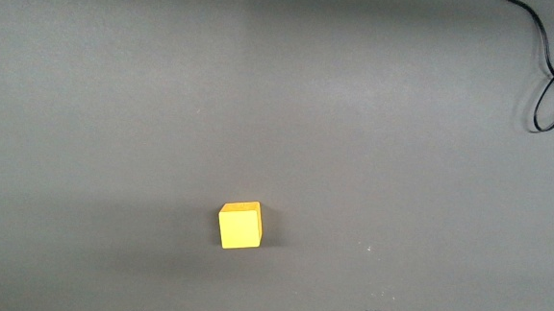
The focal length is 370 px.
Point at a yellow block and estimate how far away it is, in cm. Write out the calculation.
Location: (239, 226)
Edges: (239, 203), (242, 248)
Apparent span = sqrt((242 - 239)^2 + (248 - 203)^2) = 45 px
True span: about 6.2 cm
Distance from the camera = focal length * true span / apparent span = 370 * 6.2 / 45 = 51.0 cm
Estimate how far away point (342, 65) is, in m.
0.488
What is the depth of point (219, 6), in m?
0.479
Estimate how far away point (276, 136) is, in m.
0.511
